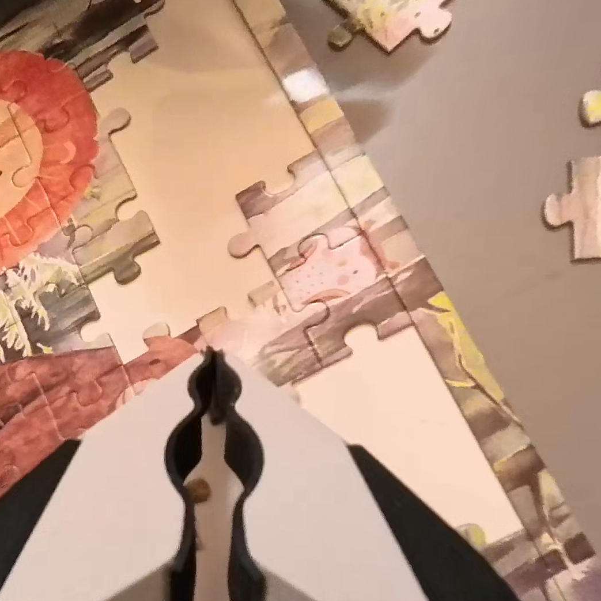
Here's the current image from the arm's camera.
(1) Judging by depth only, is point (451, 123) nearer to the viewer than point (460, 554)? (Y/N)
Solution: N
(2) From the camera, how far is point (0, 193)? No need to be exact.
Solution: Somewhere near 0.18 m.
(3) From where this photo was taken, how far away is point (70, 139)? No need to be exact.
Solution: It's 0.18 m away.
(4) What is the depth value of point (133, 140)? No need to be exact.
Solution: That's 0.18 m.
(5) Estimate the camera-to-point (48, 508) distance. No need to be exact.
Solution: Looks like 0.07 m.
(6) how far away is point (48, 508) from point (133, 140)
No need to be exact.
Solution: My estimate is 0.15 m.
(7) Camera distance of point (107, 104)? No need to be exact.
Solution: That's 0.18 m.
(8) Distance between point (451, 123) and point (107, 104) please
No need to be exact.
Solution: I'd say 0.12 m.
